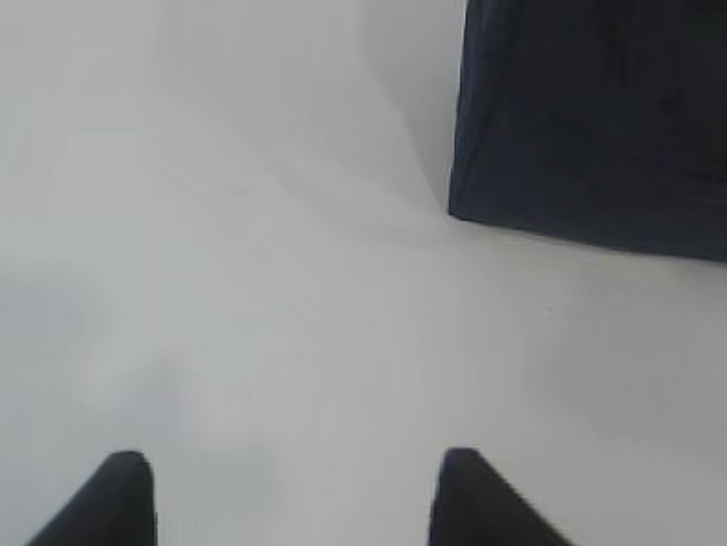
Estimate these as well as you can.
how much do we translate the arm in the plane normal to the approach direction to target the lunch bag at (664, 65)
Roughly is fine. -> right 5 inches; up 1 inch
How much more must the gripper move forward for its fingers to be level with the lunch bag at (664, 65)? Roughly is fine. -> around 8 inches
